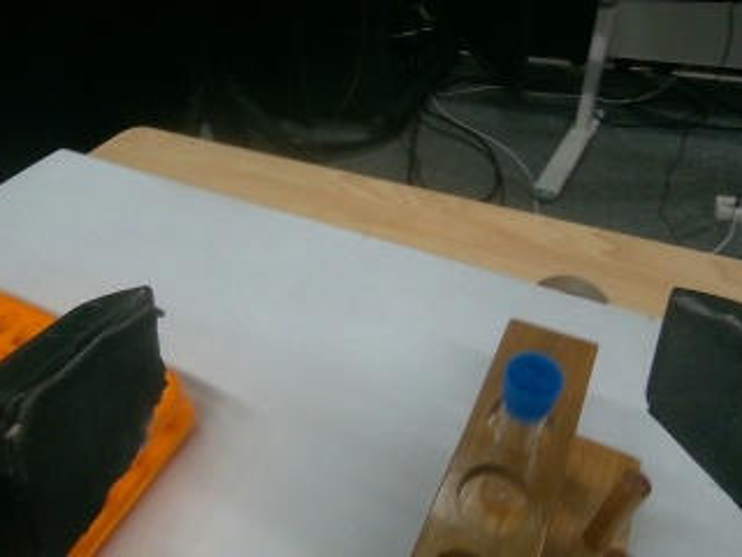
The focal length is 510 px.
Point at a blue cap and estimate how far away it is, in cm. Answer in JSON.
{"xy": [534, 377], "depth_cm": 14.4}
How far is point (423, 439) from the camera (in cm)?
26.7
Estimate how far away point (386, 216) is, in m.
0.440
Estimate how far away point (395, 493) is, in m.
0.249
